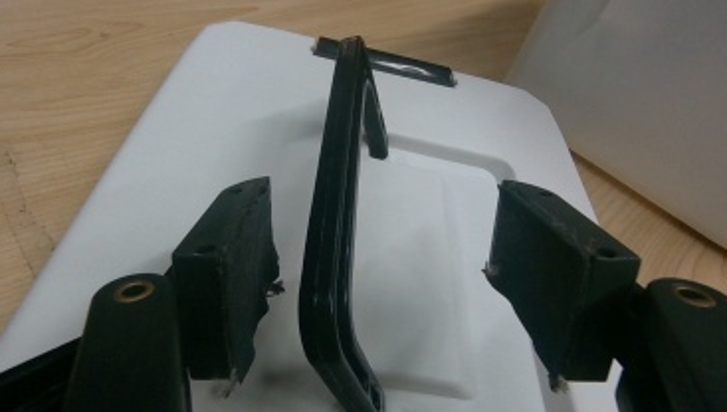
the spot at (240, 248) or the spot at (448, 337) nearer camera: spot at (240, 248)
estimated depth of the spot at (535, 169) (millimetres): 179
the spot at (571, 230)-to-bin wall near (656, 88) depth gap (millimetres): 117
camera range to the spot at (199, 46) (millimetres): 178
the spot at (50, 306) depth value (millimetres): 100
